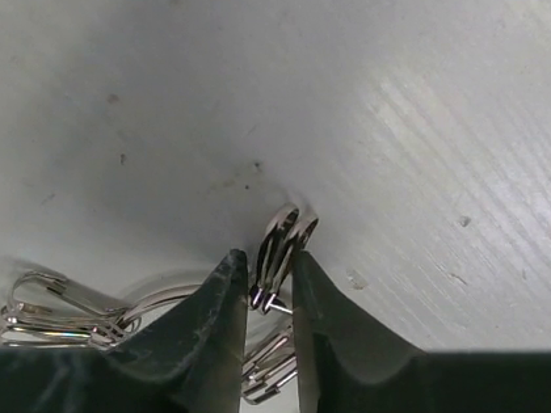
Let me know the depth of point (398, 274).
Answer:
152 mm.
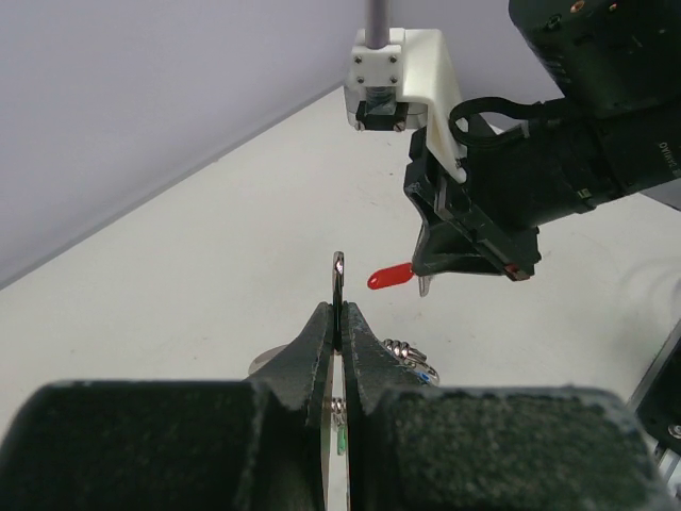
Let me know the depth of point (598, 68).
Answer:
152 mm.
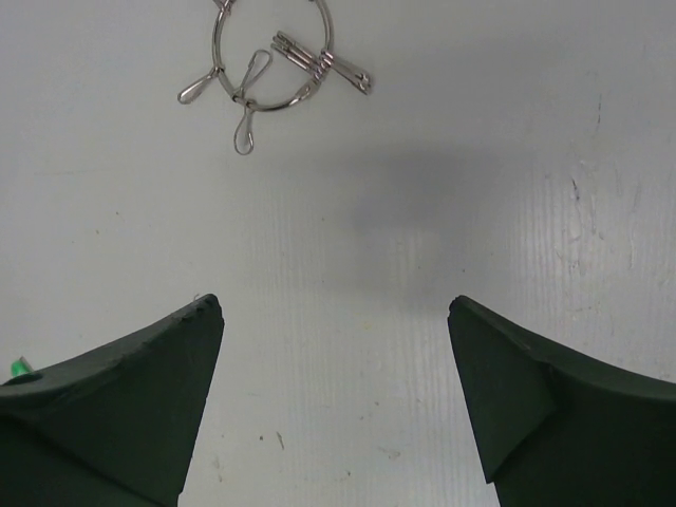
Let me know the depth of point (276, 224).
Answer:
284 mm.
